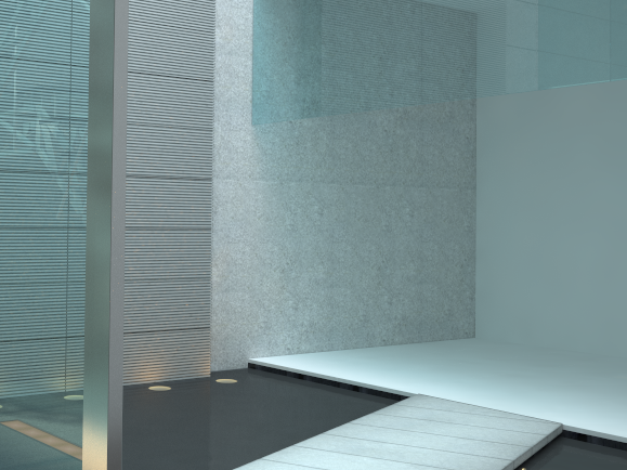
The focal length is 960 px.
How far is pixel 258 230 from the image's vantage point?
21.3 ft

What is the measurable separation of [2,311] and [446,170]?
19.7ft

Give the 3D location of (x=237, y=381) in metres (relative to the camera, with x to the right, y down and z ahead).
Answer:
(-0.47, 0.90, 5.90)

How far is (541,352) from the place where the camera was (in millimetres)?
7144

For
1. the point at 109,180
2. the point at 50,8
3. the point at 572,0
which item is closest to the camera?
the point at 109,180

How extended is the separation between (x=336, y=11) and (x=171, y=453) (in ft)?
9.70

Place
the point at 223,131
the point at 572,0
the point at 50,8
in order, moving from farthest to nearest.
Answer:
the point at 223,131 > the point at 572,0 > the point at 50,8

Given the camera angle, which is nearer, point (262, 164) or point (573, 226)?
point (262, 164)

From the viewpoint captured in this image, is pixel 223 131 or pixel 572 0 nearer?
pixel 572 0

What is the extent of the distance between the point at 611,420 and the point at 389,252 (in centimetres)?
282

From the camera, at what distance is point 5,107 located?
2.00m

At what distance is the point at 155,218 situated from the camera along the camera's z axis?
18.9 ft

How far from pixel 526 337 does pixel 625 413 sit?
266 cm

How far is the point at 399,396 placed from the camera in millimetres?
5407

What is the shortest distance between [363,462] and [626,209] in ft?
12.8

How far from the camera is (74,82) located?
176 cm

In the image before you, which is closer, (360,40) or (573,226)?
(360,40)

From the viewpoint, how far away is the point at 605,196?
706 centimetres

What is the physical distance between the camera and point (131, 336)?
5663mm

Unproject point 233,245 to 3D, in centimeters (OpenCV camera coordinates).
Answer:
(-53, 7, 636)

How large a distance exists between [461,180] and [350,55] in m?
2.42

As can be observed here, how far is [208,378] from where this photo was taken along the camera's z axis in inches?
236

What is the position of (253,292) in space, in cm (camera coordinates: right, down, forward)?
(-40, 39, 648)
